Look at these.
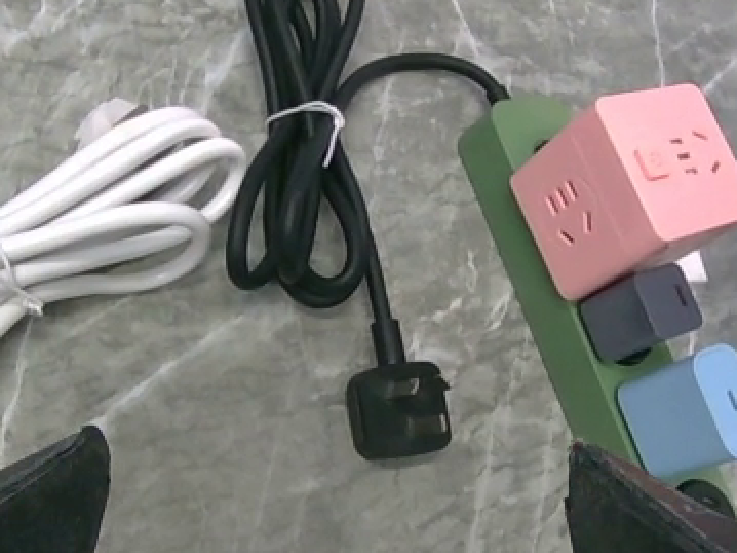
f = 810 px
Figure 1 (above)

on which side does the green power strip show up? right
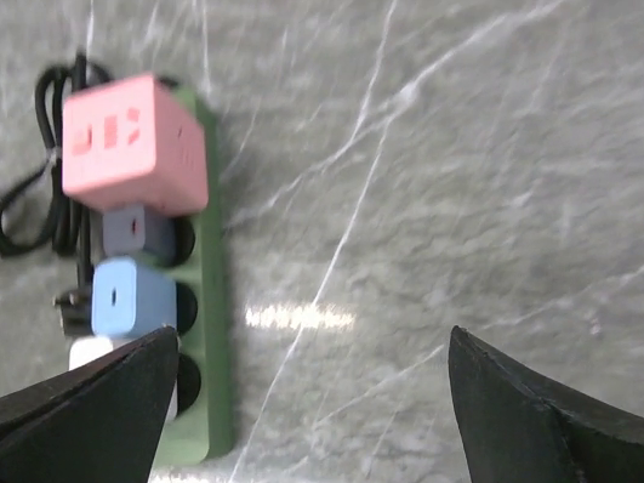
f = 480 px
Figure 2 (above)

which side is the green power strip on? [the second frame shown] left
